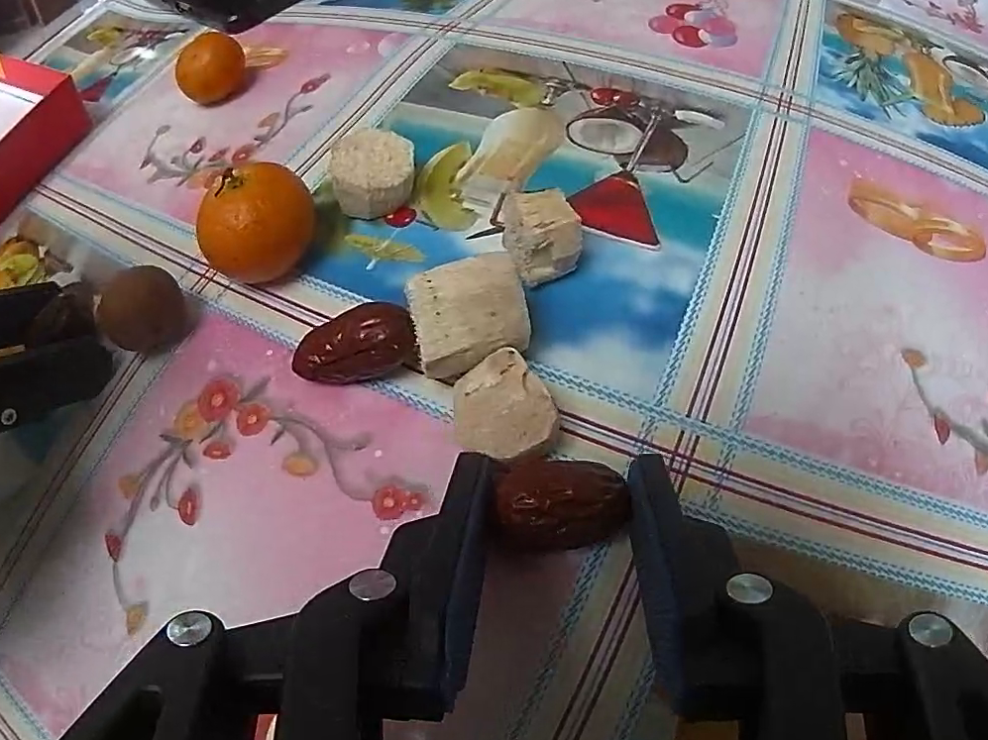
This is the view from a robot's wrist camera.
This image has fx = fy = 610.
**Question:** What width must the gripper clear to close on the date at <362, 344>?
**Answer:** 0.017m

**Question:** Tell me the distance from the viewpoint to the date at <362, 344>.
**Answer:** 0.133m

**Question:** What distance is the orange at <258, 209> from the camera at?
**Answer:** 0.144m

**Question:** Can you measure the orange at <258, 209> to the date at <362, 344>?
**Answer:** 0.049m

